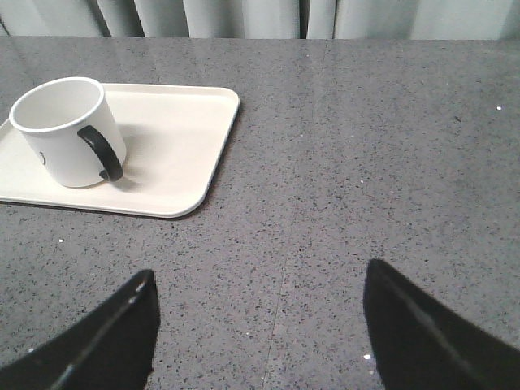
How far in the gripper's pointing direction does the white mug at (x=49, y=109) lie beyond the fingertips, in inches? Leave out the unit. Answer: 13.5
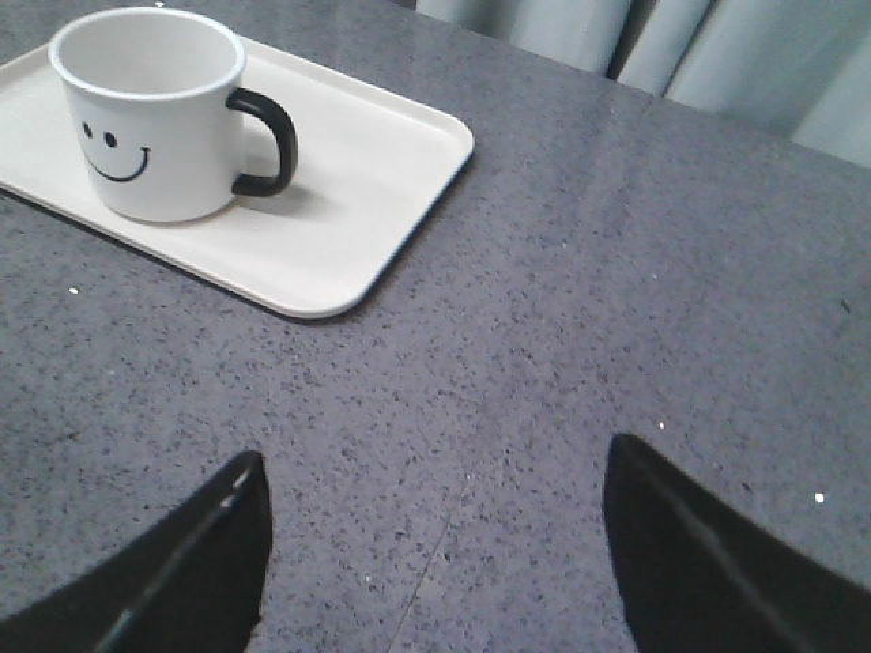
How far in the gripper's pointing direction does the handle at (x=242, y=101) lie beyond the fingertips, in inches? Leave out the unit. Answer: 10.6
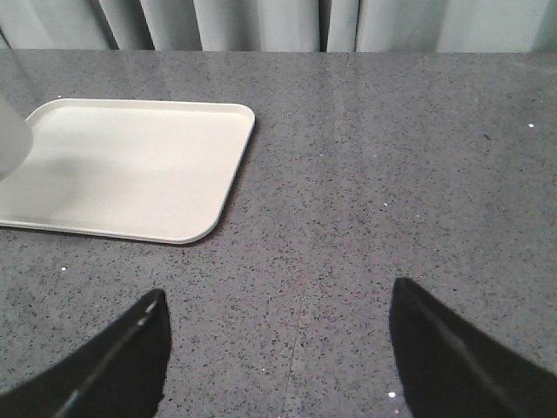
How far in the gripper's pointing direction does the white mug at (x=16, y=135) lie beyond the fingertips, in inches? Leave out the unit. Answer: 11.7
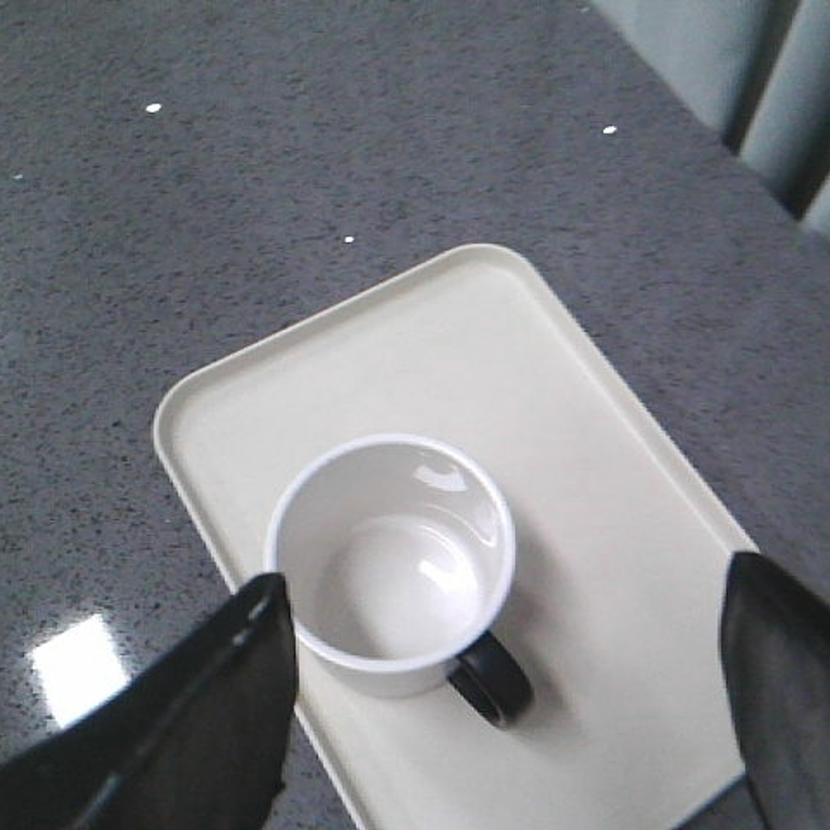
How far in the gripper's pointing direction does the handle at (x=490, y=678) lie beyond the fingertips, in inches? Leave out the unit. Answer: 6.3
